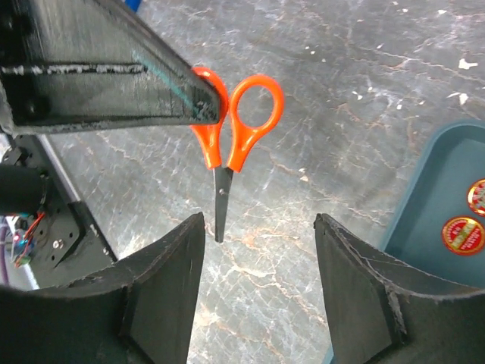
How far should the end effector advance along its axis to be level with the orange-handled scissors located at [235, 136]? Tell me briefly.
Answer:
3.2 centimeters from the fingertips.
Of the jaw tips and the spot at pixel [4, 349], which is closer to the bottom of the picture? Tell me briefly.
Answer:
The spot at pixel [4, 349] is closer to the bottom edge than the jaw tips.
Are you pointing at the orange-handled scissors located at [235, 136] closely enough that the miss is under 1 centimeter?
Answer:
No.
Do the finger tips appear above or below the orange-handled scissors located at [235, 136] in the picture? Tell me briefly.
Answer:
In the picture, the finger tips are below the orange-handled scissors located at [235, 136].
